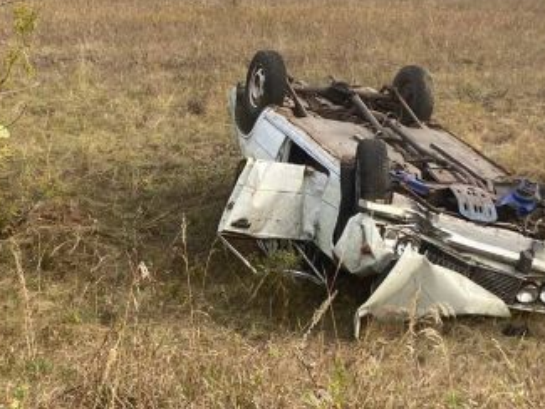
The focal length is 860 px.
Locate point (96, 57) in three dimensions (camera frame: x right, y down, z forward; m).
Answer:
(-2.71, -2.26, 13.08)

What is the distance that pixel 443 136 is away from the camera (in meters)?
7.59

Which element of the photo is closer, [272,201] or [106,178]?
[272,201]

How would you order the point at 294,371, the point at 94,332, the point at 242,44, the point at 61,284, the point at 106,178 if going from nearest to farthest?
the point at 294,371, the point at 94,332, the point at 61,284, the point at 106,178, the point at 242,44

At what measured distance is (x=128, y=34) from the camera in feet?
47.6

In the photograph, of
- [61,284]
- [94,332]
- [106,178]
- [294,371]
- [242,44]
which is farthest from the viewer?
[242,44]

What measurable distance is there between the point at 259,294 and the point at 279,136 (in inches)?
51.9

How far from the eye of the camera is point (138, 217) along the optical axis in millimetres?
8013

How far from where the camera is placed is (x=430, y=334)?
347cm

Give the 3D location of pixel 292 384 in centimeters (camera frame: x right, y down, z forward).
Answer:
(8, 76, 361)

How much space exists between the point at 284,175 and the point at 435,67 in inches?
289

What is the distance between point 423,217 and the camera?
19.3 feet

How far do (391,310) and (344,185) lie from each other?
95 centimetres

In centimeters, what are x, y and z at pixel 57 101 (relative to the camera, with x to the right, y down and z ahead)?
(-278, -134, 1096)

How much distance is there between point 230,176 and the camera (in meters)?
8.80

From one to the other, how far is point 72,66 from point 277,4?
6.02m

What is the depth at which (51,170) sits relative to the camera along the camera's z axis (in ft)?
28.8

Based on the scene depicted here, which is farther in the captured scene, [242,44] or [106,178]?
[242,44]

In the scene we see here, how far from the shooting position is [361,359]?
13.6 feet

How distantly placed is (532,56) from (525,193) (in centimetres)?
788

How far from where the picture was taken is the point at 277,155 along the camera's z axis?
7.06m

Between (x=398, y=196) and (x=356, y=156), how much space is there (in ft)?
1.34

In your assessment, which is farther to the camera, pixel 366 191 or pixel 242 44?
pixel 242 44
